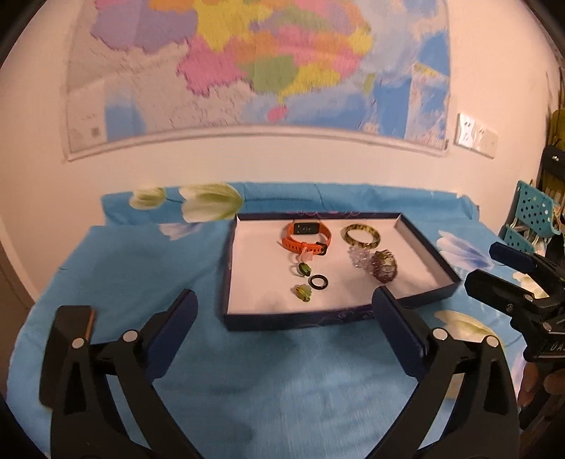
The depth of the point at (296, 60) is 295 mm.
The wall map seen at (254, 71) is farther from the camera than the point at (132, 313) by 113 mm.
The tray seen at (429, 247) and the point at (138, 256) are 445 mm apart.
